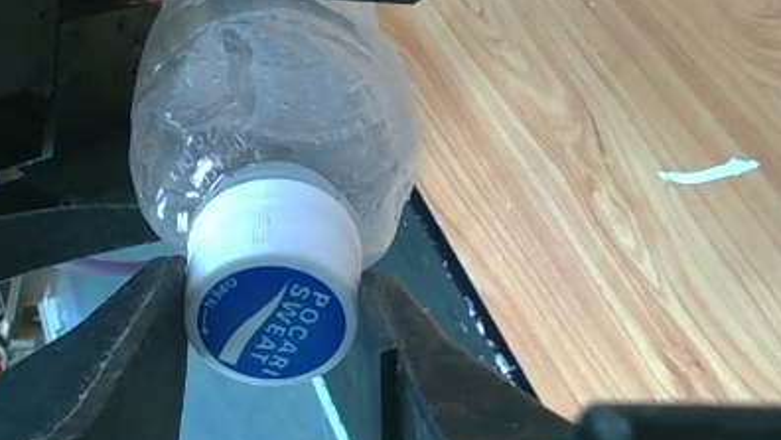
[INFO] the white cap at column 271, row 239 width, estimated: 3 centimeters
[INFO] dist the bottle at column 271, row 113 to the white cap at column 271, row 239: 4 centimeters
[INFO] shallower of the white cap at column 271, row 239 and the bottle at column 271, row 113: the white cap
